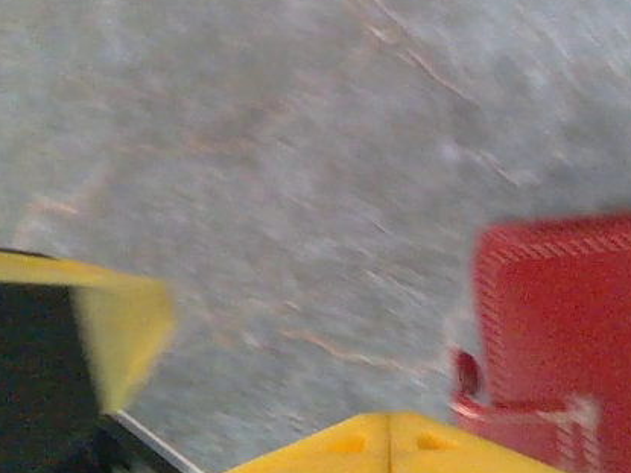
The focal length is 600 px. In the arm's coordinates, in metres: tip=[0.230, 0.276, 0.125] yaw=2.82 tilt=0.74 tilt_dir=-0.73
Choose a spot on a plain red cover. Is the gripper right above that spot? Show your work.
Plain red cover: pixel (628, 373)
Where the gripper would land: (562, 327)
Offset right in the image ≈ 0.014 m
Offset up in the image ≈ -0.010 m
Image right, in the arm's axes = (cos(yaw), sin(yaw)) = (cos(2.82), sin(2.82)) = (-0.949, 0.316)
Image up, in the arm's axes = (-sin(yaw), cos(yaw)) = (-0.316, -0.949)
Move = offset right × image right + offset up × image up = 0.014 × (-0.949, 0.316) + (-0.010) × (-0.316, -0.949) = (-0.010, 0.014) m
Target = tip + move = (0.230, 0.276) + (-0.010, 0.014) = (0.220, 0.290) m
Distance to move = √((-0.010)² + 0.014²) = 0.017 m
Lined up (within 0.02 m)? 0.017 < 0.02, so yes
